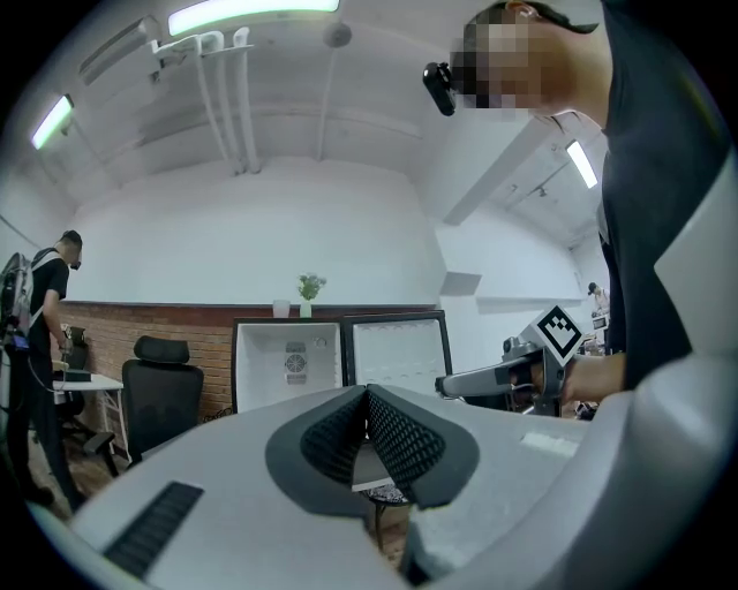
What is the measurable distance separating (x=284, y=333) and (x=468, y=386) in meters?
0.731

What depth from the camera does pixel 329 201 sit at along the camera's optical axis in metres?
1.445

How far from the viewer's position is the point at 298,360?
763 millimetres

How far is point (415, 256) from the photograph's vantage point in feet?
4.841

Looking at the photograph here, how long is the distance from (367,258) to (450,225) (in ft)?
2.734

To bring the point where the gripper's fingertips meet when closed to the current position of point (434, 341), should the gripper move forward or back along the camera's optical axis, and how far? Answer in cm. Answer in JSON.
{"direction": "forward", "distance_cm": 53.5}

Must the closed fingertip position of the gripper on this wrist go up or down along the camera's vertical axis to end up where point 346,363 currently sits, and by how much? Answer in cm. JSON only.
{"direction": "down", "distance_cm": 17.5}

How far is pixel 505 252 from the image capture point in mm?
1788

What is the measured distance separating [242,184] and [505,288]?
288.3 centimetres

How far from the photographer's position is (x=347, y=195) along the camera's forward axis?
1518 mm

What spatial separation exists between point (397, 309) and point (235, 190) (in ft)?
6.048

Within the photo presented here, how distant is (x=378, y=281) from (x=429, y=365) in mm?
807

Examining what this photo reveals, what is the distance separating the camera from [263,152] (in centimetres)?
141.9

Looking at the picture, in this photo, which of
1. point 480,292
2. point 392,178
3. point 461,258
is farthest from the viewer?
point 392,178

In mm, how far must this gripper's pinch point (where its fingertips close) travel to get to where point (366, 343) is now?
506

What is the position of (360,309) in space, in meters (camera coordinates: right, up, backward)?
(-0.065, -0.089, -1.257)

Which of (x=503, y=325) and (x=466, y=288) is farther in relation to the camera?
(x=503, y=325)

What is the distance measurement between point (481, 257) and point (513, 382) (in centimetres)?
183.0

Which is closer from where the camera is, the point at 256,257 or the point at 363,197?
the point at 256,257

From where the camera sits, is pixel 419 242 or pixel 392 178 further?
pixel 392 178

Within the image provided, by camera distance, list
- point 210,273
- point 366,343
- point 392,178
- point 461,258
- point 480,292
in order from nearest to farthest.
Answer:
point 366,343
point 210,273
point 461,258
point 480,292
point 392,178

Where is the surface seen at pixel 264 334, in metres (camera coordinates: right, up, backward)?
(-0.464, -0.167, -0.698)

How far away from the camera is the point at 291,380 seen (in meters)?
0.728

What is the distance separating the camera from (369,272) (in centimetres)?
131.9

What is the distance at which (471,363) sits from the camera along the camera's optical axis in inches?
49.10

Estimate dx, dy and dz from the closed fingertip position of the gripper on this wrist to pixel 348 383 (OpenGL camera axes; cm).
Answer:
(-7.7, -23.8, -44.2)

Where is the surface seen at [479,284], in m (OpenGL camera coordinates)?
(0.966, 0.116, -1.387)
